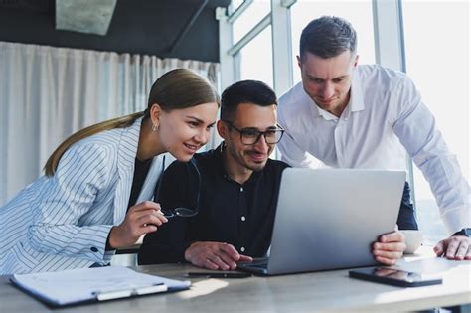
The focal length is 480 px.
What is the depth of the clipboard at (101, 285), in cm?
88.1
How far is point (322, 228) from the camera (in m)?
1.038
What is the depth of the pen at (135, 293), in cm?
81.1
